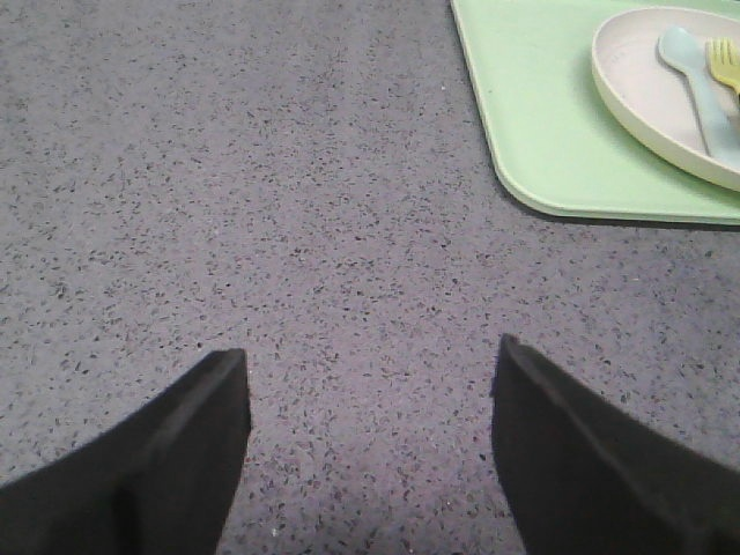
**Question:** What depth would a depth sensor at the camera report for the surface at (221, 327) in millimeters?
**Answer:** 244 millimetres

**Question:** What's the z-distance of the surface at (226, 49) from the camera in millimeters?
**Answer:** 376 millimetres

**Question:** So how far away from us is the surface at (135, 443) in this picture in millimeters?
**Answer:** 78 millimetres

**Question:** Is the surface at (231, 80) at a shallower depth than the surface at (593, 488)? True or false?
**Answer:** false

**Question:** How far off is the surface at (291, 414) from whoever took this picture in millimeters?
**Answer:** 224 millimetres

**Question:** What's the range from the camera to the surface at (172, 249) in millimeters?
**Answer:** 267 millimetres

